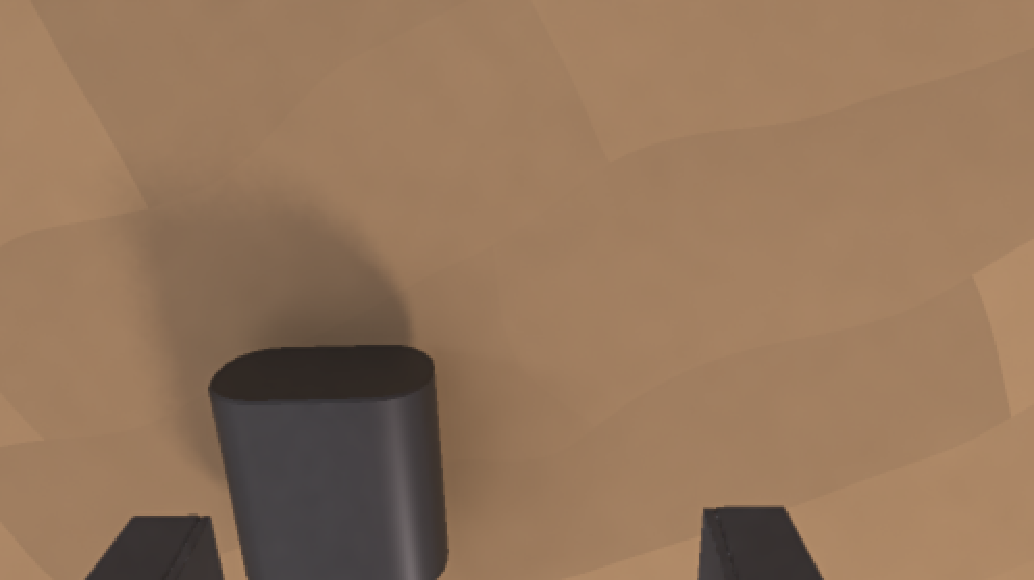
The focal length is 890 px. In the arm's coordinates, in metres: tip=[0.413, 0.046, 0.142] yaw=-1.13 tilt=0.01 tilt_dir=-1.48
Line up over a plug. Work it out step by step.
Plug: pixel (335, 475)
Going straight down, the gripper lands at: (480, 343)
Offset right in the image ≈ -0.027 m
Offset up in the image ≈ -0.015 m
Image right, in the arm's axes = (cos(yaw), sin(yaw)) = (cos(-1.13), sin(-1.13)) = (0.427, -0.904)
Image up, in the arm's axes = (-sin(yaw), cos(yaw)) = (0.904, 0.427)
Move = offset right * image right + offset up * image up = -0.027 * (0.427, -0.904) + (-0.015) * (0.904, 0.427) = (-0.025, 0.018) m
Target = tip + move = (0.413, 0.046) + (-0.025, 0.018) = (0.388, 0.064) m
Distance to move = sqrt((-0.025)^2 + 0.018^2) = 0.031 m
Already lined up (within 0.02 m)? 0.031 >= 0.02, so no
